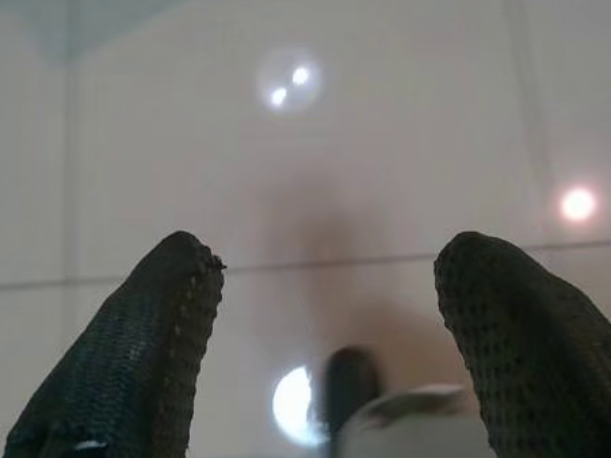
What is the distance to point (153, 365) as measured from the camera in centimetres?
6.7

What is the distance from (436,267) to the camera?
0.11 meters

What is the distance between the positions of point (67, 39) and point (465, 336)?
84.1cm

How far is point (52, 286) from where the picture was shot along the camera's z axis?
66.1 cm

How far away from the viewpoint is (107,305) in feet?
0.24

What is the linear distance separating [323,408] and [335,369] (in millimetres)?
54

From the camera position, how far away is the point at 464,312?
9.1 centimetres

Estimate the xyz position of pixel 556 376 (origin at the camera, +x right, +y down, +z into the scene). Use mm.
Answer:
(31, 18, 68)

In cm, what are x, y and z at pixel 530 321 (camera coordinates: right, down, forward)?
(3.0, 1.2, 7.3)

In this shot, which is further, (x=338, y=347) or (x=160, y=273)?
(x=338, y=347)

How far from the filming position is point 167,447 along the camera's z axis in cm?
7.0

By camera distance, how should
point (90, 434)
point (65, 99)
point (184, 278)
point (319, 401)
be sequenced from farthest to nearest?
point (65, 99) → point (319, 401) → point (184, 278) → point (90, 434)

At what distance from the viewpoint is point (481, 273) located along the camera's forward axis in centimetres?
8.6

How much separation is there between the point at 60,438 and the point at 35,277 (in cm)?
68.8

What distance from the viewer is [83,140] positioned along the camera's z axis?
71.9 cm

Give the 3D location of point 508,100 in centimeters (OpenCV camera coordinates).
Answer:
(26.5, -16.7, 72.0)

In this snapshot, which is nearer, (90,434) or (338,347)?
(90,434)

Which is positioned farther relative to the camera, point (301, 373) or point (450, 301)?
point (301, 373)

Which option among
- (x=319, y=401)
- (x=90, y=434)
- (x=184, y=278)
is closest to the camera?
(x=90, y=434)

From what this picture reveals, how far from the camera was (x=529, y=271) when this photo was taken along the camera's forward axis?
8.5 centimetres

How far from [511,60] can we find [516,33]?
44 mm

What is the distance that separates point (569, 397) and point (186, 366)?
5.0 cm
